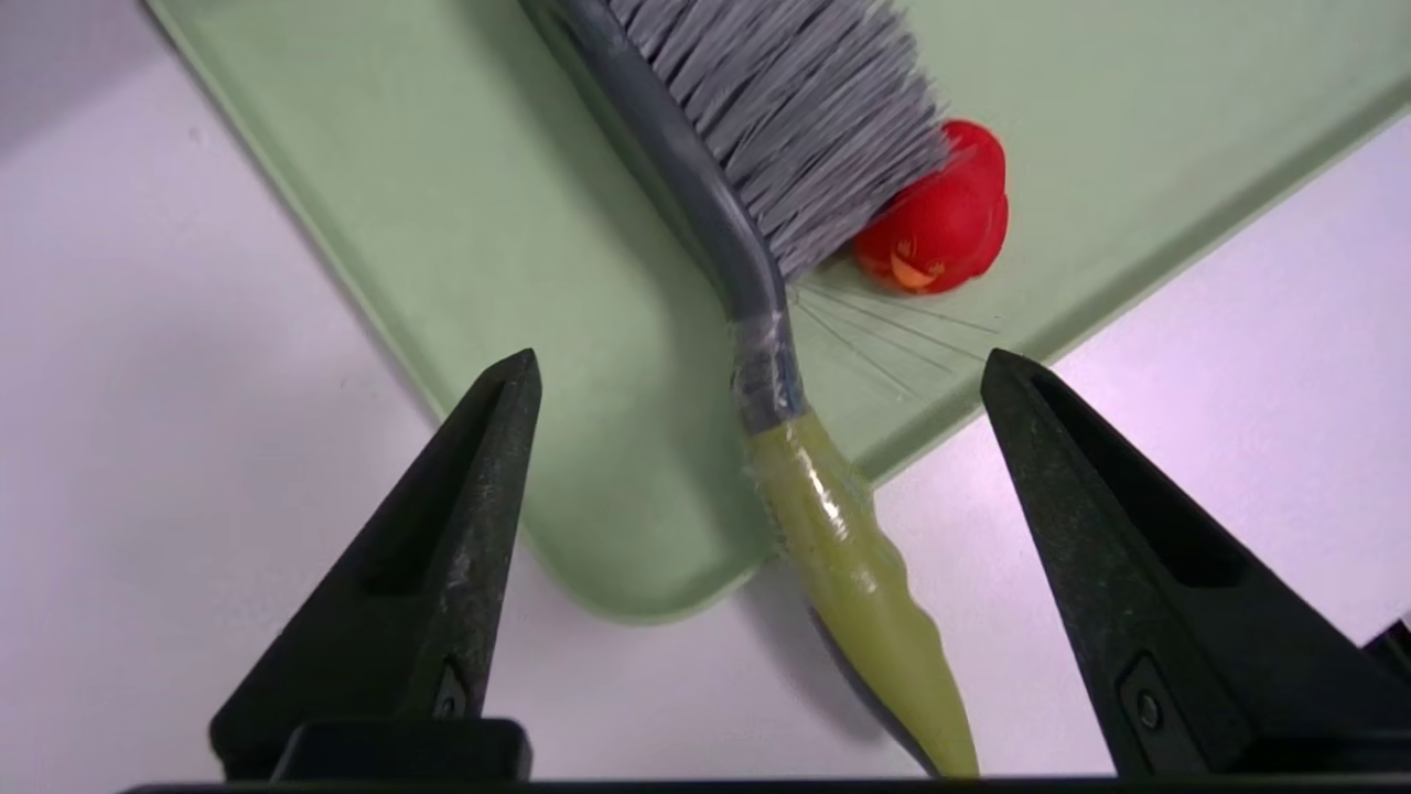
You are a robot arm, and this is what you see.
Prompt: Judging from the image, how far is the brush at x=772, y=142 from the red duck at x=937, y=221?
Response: 49 millimeters.

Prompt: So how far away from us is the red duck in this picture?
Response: 190 millimeters.

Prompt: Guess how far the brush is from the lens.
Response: 191 millimeters.

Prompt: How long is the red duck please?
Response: 48 millimeters.

